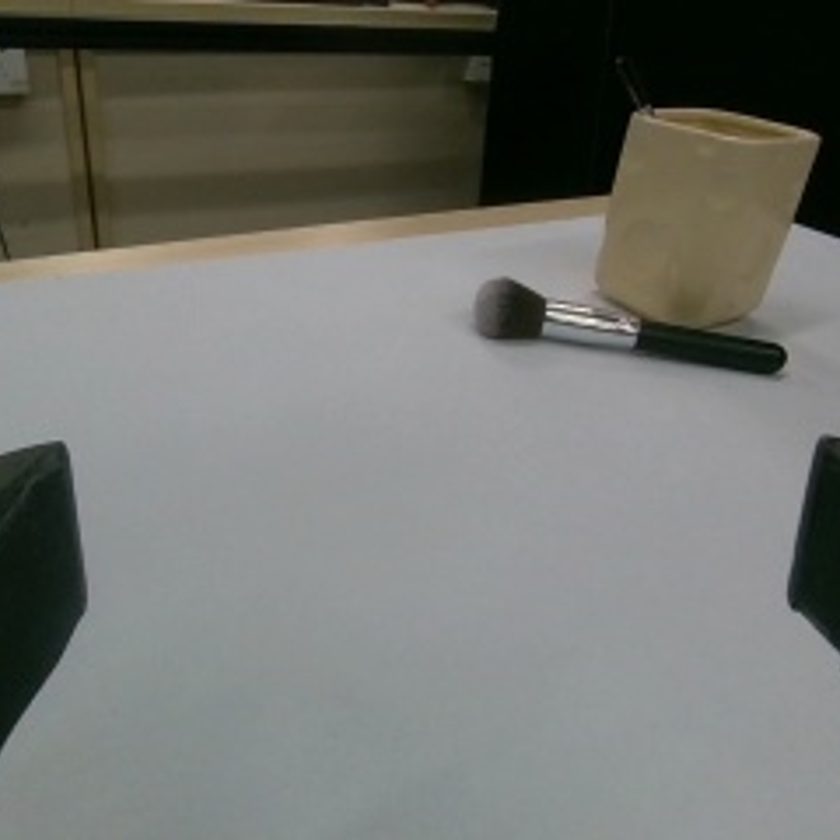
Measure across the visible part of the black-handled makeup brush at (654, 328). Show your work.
Actual span ≈ 15.8 cm
Edge pixels: (476, 305), (774, 344)
Apparent span = √((774 - 476)² + (344 - 305)²) = 301 px
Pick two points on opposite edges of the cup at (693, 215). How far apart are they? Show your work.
Actual span ≈ 9.7 cm
Edge pixels: (610, 194), (783, 239)
Apparent span = √((783 - 610)² + (239 - 194)²) = 179 px
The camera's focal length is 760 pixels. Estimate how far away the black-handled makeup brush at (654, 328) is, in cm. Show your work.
Depth = focal length · actual span / apparent span = 760 · 15.8 / 301 = 39.9 cm
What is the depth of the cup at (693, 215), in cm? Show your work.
Depth = focal length · actual span / apparent span = 760 · 9.7 / 179 = 41.2 cm
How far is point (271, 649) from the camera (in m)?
0.223
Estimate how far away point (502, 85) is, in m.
1.433
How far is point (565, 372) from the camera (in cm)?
38.8
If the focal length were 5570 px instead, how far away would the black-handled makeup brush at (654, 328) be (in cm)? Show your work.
Depth = focal length · actual span / apparent span = 5570 · 15.8 / 301 = 292.4 cm
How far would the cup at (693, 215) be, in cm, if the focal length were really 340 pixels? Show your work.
Depth = focal length · actual span / apparent span = 340 · 9.7 / 179 = 18.4 cm
